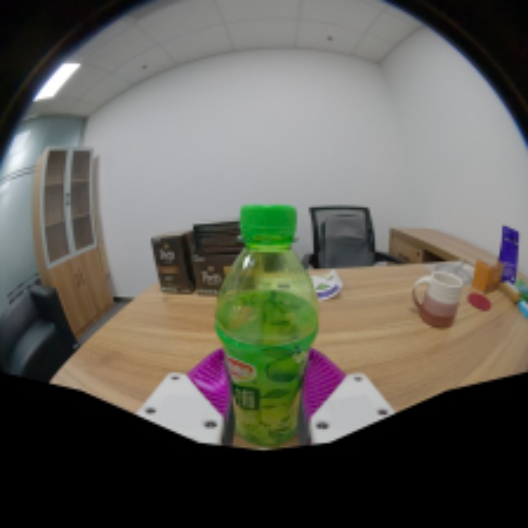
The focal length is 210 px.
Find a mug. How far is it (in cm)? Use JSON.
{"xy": [439, 293], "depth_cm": 24.2}
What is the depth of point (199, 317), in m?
0.379
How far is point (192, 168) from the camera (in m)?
1.537
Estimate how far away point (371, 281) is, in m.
0.467
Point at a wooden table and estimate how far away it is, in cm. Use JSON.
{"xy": [142, 354], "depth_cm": 26.1}
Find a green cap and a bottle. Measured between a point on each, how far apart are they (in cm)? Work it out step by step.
Green cap: at (267, 227), depth ≈ 8.6 cm
Bottle: at (265, 331), depth ≈ 8.2 cm
Difference across the image ≈ 4.3 cm
Depth difference = 8.6 - 8.2 = 0.4 cm
Straight-line distance = sqrt(difference across the image^2 + depth difference^2) = sqrt(4.3^2 + 0.4^2) = 4.3 cm
